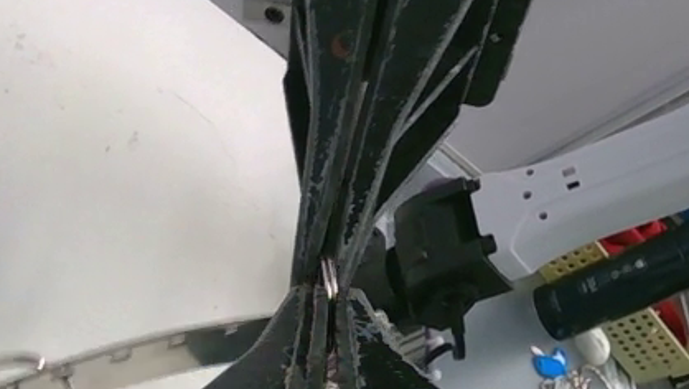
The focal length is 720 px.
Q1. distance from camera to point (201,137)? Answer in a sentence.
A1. I'd estimate 54.2 cm.

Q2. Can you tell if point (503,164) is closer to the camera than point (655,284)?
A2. no

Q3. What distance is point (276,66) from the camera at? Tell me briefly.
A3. 66.5 cm.

